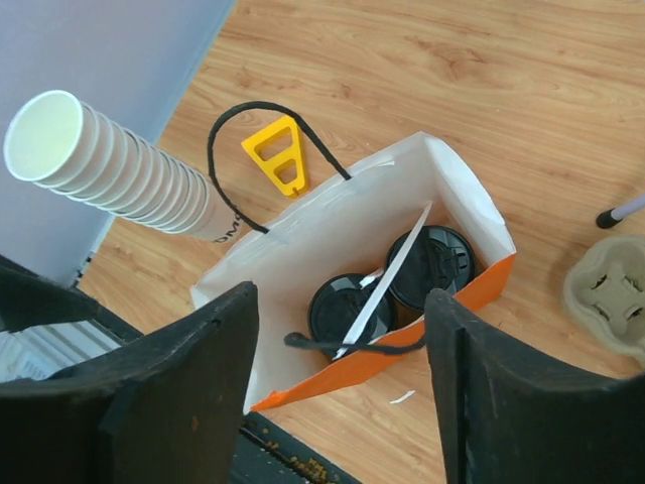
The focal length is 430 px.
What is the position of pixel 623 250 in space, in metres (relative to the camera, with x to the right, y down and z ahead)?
(0.308, 0.009, 0.415)

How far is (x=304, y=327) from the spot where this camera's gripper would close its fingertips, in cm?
30.9

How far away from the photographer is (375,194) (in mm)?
354

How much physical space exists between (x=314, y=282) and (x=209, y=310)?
1.040 feet

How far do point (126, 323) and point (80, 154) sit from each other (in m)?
0.37

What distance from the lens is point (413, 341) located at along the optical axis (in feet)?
1.02

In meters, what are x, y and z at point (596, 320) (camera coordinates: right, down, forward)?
(0.267, 0.076, 0.398)

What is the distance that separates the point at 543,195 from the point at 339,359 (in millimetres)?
373

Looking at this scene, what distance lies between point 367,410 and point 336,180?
328mm

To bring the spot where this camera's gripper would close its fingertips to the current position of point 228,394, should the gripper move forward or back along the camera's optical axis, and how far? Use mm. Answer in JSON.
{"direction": "back", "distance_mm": 35}

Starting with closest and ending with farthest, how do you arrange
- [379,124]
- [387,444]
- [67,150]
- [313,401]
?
[67,150] < [387,444] < [313,401] < [379,124]

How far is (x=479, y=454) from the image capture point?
75mm

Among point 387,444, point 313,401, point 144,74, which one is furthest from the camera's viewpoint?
point 144,74

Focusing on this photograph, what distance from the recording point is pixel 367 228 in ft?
1.31

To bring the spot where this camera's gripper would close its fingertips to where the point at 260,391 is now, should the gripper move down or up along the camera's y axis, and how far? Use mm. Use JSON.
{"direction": "down", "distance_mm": 95}

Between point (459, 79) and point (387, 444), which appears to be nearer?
point (387, 444)

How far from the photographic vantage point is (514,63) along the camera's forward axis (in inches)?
22.40

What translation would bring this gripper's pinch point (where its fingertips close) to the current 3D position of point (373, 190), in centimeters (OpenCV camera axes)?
(3.6, -5.9, 19.9)

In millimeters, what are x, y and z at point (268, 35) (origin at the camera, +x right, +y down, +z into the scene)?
(-89, -349, 737)

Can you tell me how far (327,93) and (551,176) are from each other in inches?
13.73

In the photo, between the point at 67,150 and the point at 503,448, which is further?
the point at 67,150

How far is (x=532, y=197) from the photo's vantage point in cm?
51.8

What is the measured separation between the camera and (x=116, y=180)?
43.6cm

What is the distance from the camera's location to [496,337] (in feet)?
0.30

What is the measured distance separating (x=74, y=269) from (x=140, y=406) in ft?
2.74

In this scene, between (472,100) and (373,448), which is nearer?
(373,448)

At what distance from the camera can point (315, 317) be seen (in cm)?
43.1
